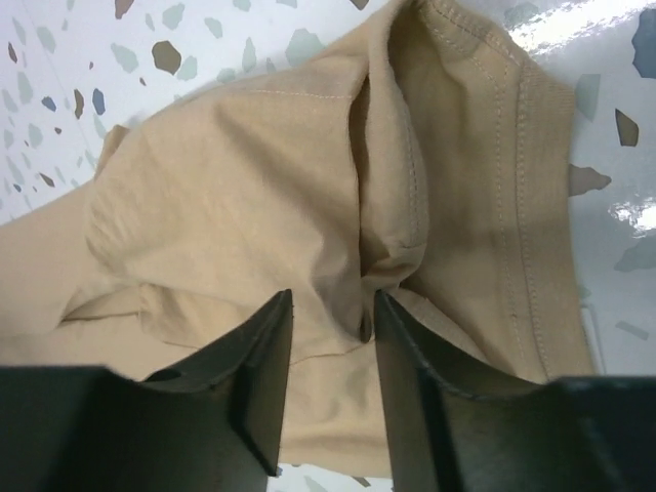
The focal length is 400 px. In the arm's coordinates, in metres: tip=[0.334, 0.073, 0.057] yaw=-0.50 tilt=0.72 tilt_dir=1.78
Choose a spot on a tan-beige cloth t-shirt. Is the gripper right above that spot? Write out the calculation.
Tan-beige cloth t-shirt: at (397, 164)
Spot straight below the gripper: (354, 283)
Error right in the picture ≈ 0.018 m
Error up in the picture ≈ 0.049 m
Picture right, in the arm's axes = (cos(yaw), sin(yaw)) = (cos(-0.50), sin(-0.50)) = (0.878, -0.479)
Picture up, in the arm's axes = (-sin(yaw), cos(yaw)) = (0.479, 0.878)
Move = error right × picture right + error up × picture up = 0.018 × (0.878, -0.479) + 0.049 × (0.479, 0.878) = (0.039, 0.034) m
Goal = tip + move = (0.334, 0.073) + (0.039, 0.034) = (0.373, 0.107) m
Distance to move = √(0.039² + 0.034²) = 0.052 m
Lined up (within 0.02 m)? 0.052 ≥ 0.02, so no
